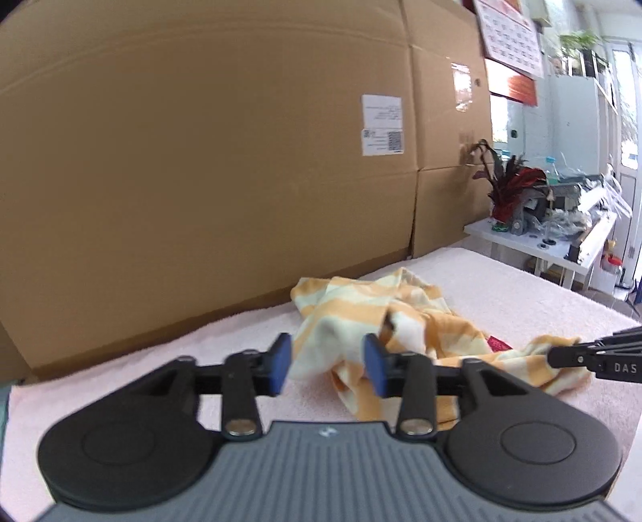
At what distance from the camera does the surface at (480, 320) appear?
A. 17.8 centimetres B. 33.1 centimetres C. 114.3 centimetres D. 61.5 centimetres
B
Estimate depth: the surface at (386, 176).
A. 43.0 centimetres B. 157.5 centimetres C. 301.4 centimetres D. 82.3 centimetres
A
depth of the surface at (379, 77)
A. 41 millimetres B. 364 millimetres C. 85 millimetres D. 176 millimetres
B
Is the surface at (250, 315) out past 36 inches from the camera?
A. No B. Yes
A
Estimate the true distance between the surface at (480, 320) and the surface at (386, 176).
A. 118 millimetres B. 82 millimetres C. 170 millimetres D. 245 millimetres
D
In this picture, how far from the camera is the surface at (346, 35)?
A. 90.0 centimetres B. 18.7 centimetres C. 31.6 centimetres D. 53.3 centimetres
C
